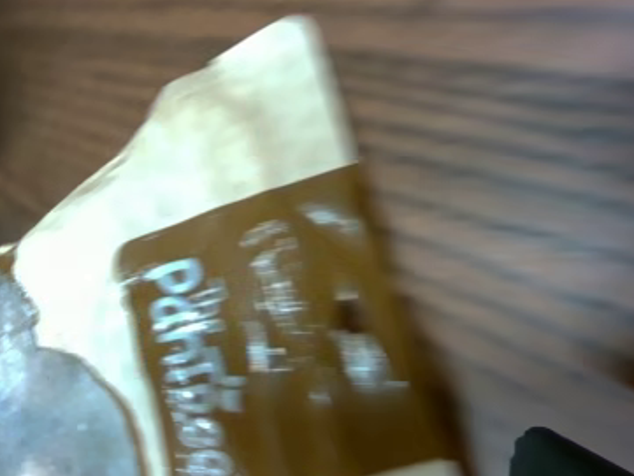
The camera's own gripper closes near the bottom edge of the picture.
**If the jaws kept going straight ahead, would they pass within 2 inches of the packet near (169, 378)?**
Yep

